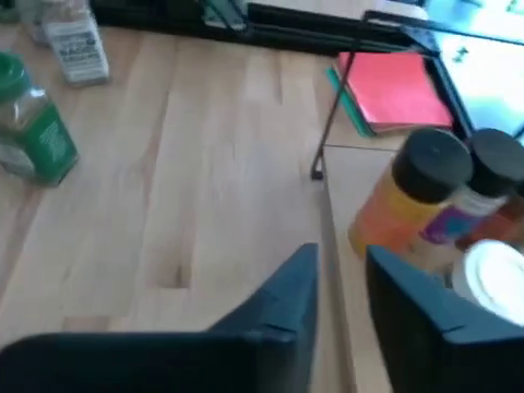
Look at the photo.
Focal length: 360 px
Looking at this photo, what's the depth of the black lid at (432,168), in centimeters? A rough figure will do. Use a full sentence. The black lid at (432,168) sits 21cm from the camera.
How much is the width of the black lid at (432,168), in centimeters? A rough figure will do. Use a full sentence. The width across the black lid at (432,168) works out to 5cm.
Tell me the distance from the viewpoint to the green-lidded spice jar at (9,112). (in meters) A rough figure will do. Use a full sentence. From the lens, the green-lidded spice jar at (9,112) is about 0.25m away.
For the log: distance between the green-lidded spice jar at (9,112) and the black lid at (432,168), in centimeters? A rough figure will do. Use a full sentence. In the real scene, the green-lidded spice jar at (9,112) and the black lid at (432,168) are separated by 29cm, point to point.
